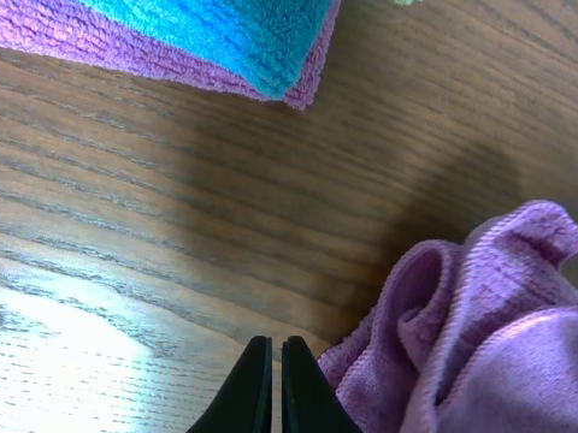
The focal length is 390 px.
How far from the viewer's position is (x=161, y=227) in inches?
6.16

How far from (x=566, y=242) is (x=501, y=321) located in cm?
4.0

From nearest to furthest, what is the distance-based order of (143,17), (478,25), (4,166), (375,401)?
(143,17) → (4,166) → (375,401) → (478,25)

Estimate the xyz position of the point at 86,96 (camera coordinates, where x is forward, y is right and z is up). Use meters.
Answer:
(0.145, -0.077, 0.046)

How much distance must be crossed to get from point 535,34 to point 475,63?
1.54 inches

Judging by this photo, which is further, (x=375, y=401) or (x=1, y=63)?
(x=375, y=401)

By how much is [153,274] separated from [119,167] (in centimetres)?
4.5

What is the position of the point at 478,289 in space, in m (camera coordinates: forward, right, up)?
(0.152, 0.073, -0.028)

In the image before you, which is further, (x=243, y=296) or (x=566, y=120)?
(x=566, y=120)

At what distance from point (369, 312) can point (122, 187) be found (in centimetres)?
12.1

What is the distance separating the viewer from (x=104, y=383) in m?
0.155

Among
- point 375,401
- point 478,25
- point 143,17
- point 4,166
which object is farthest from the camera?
point 478,25

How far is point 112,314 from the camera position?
15.4cm

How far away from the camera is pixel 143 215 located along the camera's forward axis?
154 mm

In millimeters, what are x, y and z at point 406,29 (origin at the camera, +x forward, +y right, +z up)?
(179, 53, 85)

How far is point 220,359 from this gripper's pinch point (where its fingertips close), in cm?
8.2

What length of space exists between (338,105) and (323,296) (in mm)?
86

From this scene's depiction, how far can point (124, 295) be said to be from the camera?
6.08 inches

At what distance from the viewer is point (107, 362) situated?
0.155m

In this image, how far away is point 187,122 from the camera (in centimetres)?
15.6

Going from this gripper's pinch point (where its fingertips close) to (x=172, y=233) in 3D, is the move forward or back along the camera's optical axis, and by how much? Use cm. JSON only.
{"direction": "forward", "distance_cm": 6.3}

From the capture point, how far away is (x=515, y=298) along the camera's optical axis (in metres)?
0.154

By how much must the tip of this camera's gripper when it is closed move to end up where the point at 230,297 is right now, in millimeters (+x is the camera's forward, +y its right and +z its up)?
(72, -21, -1)

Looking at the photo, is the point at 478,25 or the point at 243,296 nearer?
the point at 243,296

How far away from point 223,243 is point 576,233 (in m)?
0.139

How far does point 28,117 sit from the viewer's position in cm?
14.0

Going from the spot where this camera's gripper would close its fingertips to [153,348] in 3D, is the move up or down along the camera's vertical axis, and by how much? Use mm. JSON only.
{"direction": "down", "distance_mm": 21}
